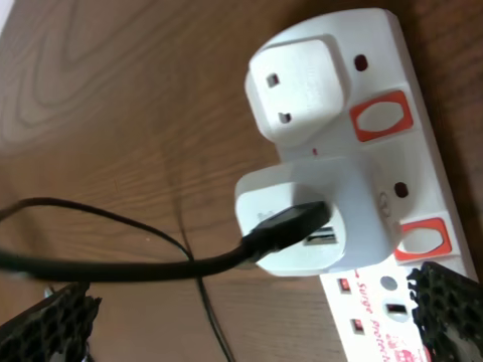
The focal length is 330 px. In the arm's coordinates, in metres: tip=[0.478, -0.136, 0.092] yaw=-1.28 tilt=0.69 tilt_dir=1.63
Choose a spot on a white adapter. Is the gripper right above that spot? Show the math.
White adapter: at (362, 216)
Where the gripper would land: (309, 245)
Error right in the image ≈ 0.018 m
Error up in the image ≈ 0.015 m
Image right, in the arm's axes = (cos(yaw), sin(yaw)) = (cos(-1.28), sin(-1.28)) = (0.287, -0.958)
Image up, in the arm's axes = (-sin(yaw), cos(yaw)) = (0.958, 0.287)
Move = error right * image right + error up * image up = 0.018 * (0.287, -0.958) + 0.015 * (0.958, 0.287) = (0.020, -0.013) m
New position = tip + move = (0.478, -0.136) + (0.020, -0.013) = (0.498, -0.149) m
Length of the move = sqrt(0.020^2 + (-0.013)^2) = 0.024 m
Lined up (within 0.02 m)? 0.024 >= 0.02, so no
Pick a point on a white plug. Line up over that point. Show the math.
White plug: at (298, 74)
Where the gripper would land: (309, 245)
Error right in the image ≈ -0.024 m
Error up in the image ≈ 0.064 m
Image right, in the arm's axes = (cos(yaw), sin(yaw)) = (cos(-1.28), sin(-1.28)) = (0.287, -0.958)
Image up, in the arm's axes = (-sin(yaw), cos(yaw)) = (0.958, 0.287)
Move = error right * image right + error up * image up = -0.024 * (0.287, -0.958) + 0.064 * (0.958, 0.287) = (0.054, 0.041) m
New position = tip + move = (0.478, -0.136) + (0.054, 0.041) = (0.532, -0.095) m
Length of the move = sqrt(0.054^2 + 0.041^2) = 0.068 m
Already lined up (within 0.02 m)? 0.068 >= 0.02, so no
